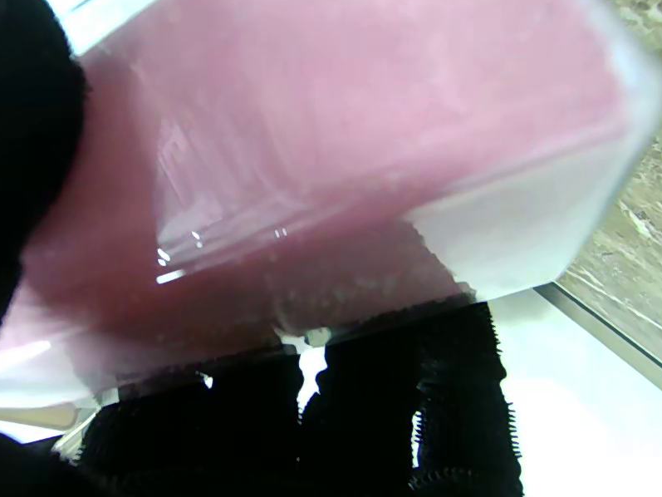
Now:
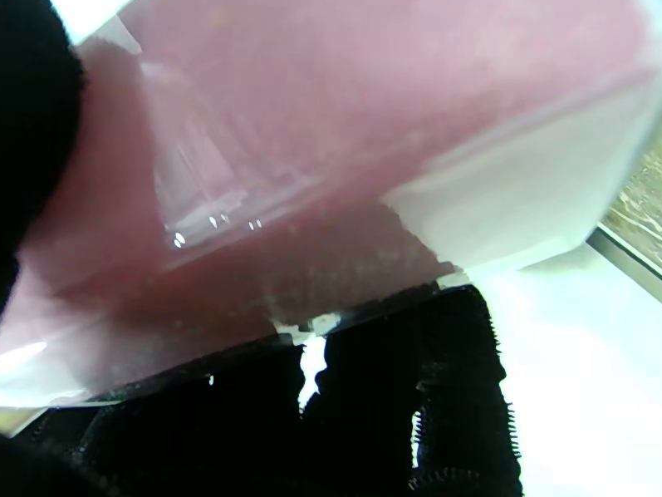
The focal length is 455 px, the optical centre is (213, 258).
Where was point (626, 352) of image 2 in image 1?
[584, 401]
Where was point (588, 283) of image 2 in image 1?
[545, 333]
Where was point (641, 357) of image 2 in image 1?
[599, 405]
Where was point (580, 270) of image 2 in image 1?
[536, 322]
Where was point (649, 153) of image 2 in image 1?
hidden
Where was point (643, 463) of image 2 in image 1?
out of view
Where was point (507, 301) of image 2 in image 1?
hidden
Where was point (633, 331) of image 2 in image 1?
[589, 379]
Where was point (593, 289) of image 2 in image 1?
[548, 338]
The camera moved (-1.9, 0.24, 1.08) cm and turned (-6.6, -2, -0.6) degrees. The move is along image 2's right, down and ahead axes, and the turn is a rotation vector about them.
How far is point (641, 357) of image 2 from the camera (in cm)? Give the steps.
Same point in image 1: (599, 405)
Lens distortion: too large to triangulate
Depth ≈ 43.2 cm
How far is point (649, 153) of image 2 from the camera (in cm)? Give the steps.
Same point in image 1: hidden, so can't triangulate
Depth ≈ 27.1 cm
